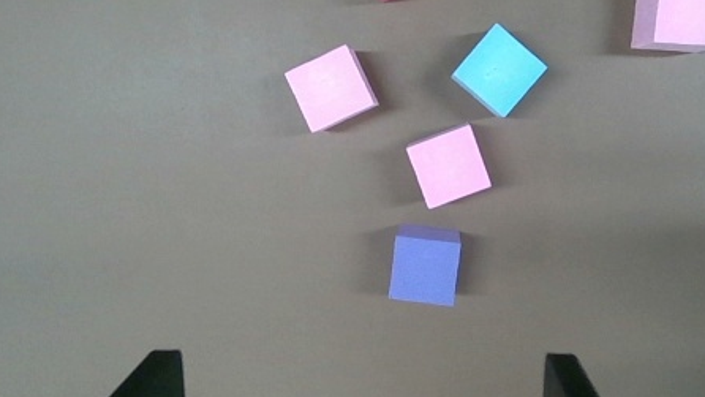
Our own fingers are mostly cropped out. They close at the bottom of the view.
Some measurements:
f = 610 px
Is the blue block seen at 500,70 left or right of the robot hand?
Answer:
right
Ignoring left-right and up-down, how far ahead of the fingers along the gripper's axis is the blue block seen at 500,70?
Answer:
39.5cm
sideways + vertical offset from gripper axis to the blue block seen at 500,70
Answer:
right 9.8cm / up 10.6cm
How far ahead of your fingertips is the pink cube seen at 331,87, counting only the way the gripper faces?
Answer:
40.3cm
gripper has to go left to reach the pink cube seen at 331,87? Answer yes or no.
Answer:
yes
